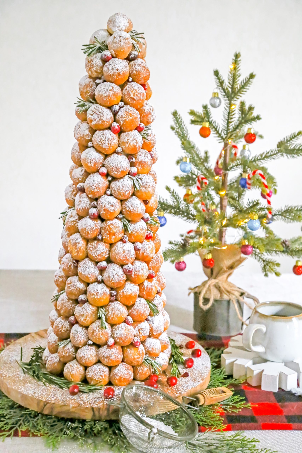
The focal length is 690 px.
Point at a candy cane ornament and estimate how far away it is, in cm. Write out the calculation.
Location: (264, 185)
Edge pixels: (252, 171), (271, 216)
Size in pixels = sqrt((271 - 252)**2 + (216 - 171)**2) = 49 px
Physical size ~ 9.2 cm
Distance = focal length * physical size / size in pixels = 690 * 9.2 / 49 = 129.6 cm
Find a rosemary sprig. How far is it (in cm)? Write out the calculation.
Location: (46, 376)
Edge pixels: (20, 358), (99, 389)
Size in pixels = sqrt((99 - 20)**2 + (389 - 358)**2) = 85 px
Physical size ~ 12.9 cm
Distance = focal length * physical size / size in pixels = 690 * 12.9 / 85 = 104.7 cm
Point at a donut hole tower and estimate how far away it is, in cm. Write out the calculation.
Location: (111, 224)
Edge pixels: (105, 382), (119, 12)
Size in pixels = sqrt((119 - 105)**2 + (382 - 12)**2) = 370 px
Physical size ~ 55.1 cm
Distance = focal length * physical size / size in pixels = 690 * 55.1 / 370 = 102.8 cm
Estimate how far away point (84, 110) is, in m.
1.040
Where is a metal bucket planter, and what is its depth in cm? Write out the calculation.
Location: (217, 318)
Edge pixels: (193, 314), (241, 321)
Size in pixels = sqrt((241 - 193)**2 + (321 - 314)**2) = 49 px
Physical size ~ 9.2 cm
Distance = focal length * physical size / size in pixels = 690 * 9.2 / 49 = 129.6 cm
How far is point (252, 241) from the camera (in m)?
1.282
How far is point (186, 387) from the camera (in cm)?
103.2
